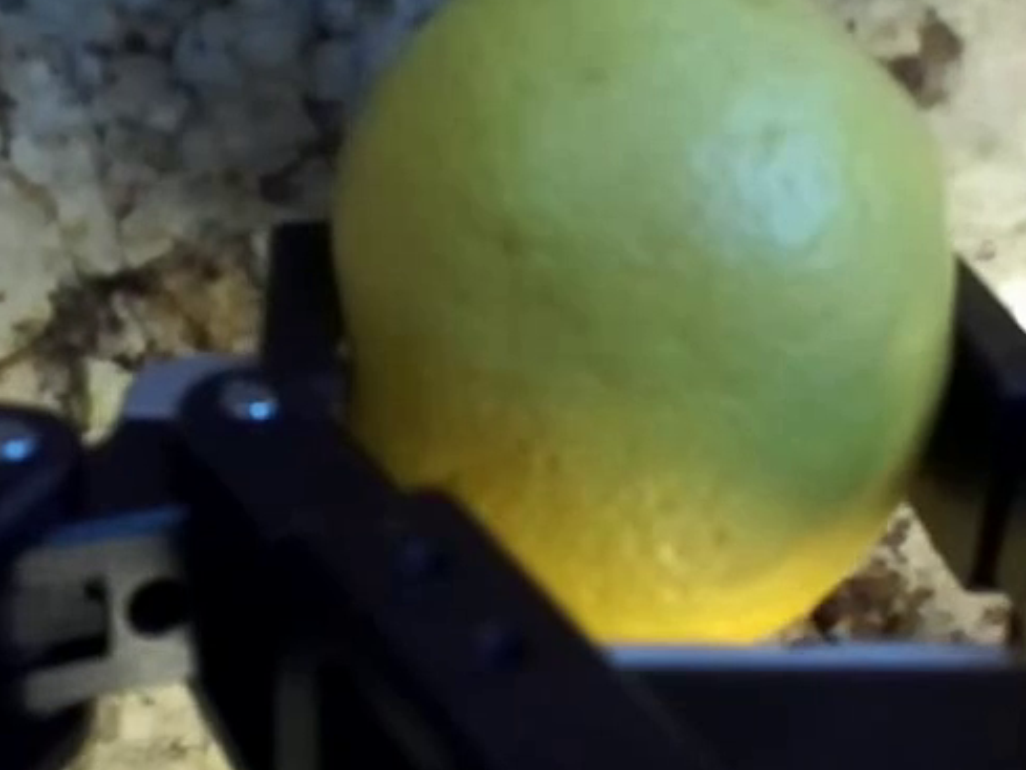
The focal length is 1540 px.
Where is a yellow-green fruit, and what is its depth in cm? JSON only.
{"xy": [640, 267], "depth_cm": 12.2}
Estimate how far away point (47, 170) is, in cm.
18.1
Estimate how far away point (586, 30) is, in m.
0.13
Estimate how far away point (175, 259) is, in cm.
18.5
